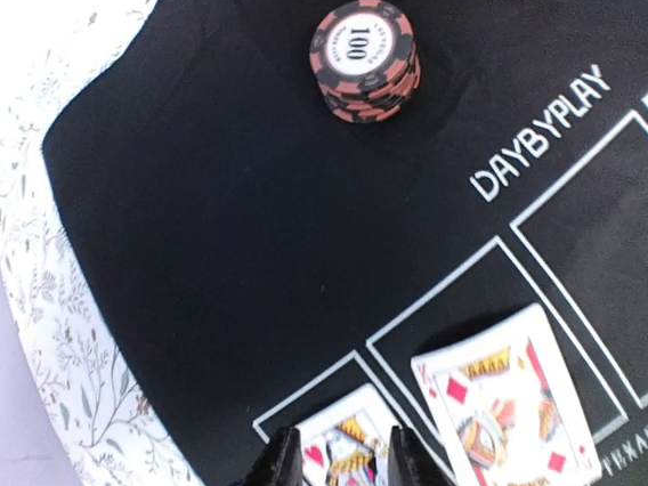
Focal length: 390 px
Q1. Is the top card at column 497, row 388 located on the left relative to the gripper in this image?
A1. Nope.

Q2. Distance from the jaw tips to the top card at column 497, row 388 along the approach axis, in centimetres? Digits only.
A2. 3.9

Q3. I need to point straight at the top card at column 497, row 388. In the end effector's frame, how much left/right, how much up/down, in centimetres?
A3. right by 6.0 / down by 2.3

